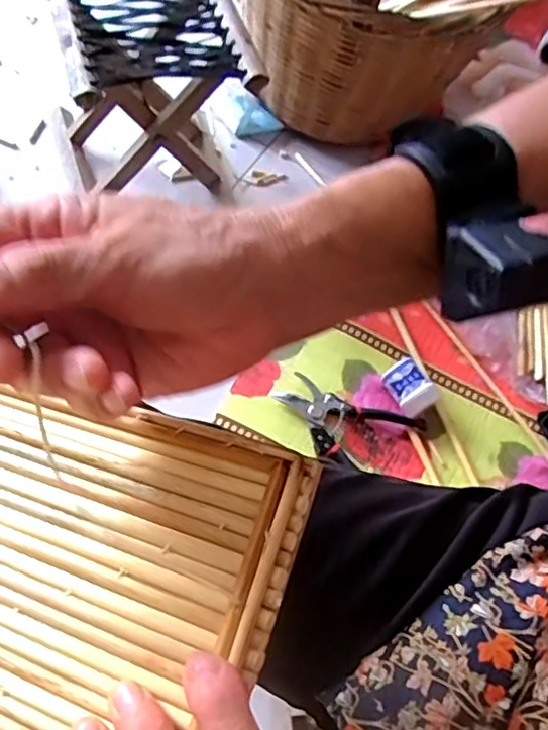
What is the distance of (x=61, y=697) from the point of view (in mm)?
224

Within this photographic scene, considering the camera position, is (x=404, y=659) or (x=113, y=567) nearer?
(x=113, y=567)

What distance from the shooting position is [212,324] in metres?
0.23

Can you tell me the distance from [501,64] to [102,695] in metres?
1.27

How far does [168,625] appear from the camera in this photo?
9.14 inches

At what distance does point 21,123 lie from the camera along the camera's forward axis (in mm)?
964

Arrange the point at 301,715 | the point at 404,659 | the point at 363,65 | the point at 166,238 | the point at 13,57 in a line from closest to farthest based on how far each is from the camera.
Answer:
the point at 166,238
the point at 404,659
the point at 301,715
the point at 363,65
the point at 13,57

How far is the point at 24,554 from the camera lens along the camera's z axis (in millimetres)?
256

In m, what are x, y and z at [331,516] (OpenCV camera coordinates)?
(0.032, 0.087, 0.358)

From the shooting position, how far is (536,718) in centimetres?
22.8

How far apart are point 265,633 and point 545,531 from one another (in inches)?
8.29

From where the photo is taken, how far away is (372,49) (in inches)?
34.70

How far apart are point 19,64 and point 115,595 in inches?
40.25

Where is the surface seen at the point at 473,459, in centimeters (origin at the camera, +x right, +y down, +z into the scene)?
(25.5, 12.6, 84.0)

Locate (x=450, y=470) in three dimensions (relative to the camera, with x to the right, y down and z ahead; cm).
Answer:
(22.2, 13.6, 82.3)

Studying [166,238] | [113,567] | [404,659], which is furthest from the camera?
[404,659]

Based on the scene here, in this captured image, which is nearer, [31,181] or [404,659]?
[404,659]

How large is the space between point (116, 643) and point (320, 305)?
15.3cm

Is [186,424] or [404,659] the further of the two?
[404,659]

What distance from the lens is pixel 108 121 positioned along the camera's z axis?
95.5 cm

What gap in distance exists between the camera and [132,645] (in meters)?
0.23

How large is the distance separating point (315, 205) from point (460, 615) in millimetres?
219

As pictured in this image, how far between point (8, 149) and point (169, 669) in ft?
2.96
